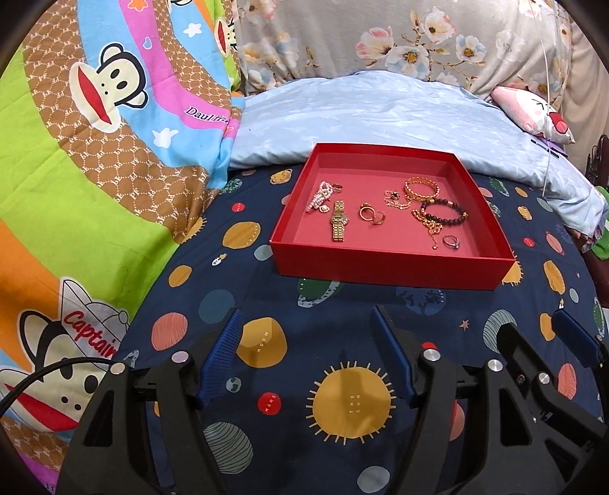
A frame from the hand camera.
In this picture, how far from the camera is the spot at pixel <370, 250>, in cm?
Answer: approx. 18.8 centimetres
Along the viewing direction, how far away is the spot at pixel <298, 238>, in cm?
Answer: approx. 27.7 centimetres
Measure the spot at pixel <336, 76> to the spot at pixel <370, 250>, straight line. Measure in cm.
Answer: approx. 108.7 centimetres
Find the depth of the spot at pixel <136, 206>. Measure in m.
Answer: approx. 0.268 metres
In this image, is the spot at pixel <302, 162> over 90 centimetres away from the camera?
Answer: no
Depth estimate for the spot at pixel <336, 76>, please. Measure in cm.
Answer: approx. 89.7 centimetres
